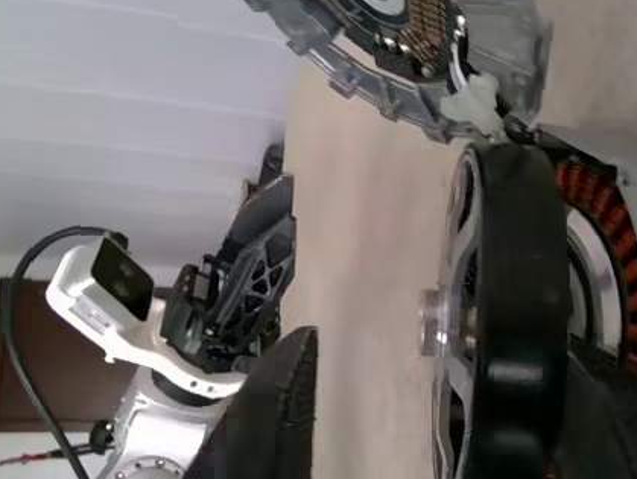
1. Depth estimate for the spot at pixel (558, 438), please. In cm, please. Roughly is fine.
About 8 centimeters.
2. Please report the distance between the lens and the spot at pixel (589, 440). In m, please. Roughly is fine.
About 0.07 meters.
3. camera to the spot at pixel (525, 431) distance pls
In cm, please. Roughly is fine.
About 8 centimeters.
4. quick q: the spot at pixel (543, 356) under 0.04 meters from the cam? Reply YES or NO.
NO.
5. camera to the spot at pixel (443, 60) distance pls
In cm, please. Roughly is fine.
About 13 centimeters.
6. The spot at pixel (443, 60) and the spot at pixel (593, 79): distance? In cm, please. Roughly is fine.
About 5 centimeters.
